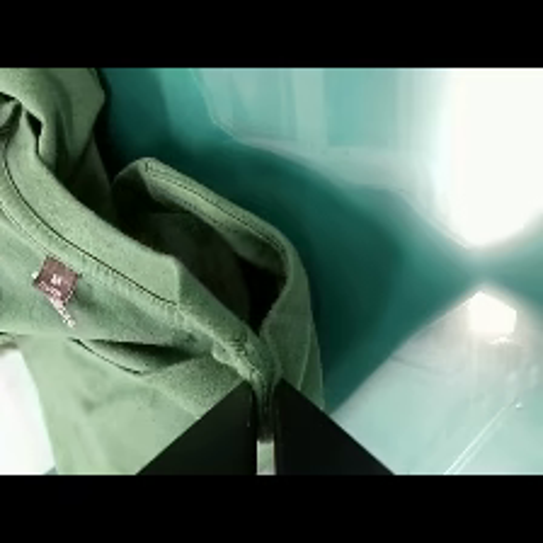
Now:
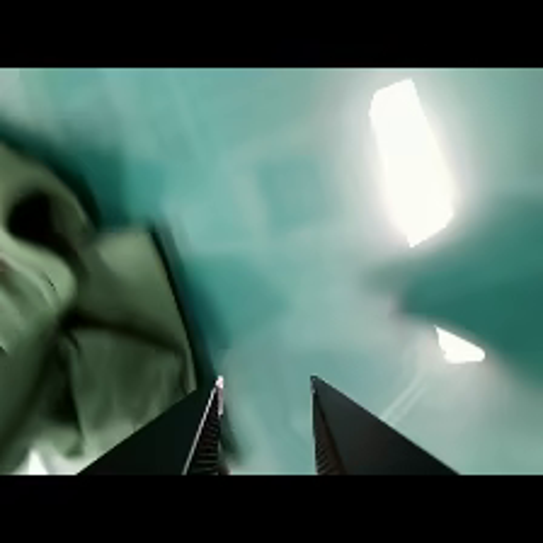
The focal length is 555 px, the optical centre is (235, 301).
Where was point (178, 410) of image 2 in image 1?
on the gripper
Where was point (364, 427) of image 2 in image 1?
on the gripper
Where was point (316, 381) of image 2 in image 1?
on the gripper
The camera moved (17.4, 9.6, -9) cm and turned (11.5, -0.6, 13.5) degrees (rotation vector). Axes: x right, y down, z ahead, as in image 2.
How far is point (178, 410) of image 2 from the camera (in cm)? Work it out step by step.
Same point in image 1: it moves with the camera, so can't triangulate
Estimated depth ≈ 16.4 cm
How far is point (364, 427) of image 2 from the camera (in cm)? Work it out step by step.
Same point in image 1: it moves with the camera, so can't triangulate
Estimated depth ≈ 15.0 cm
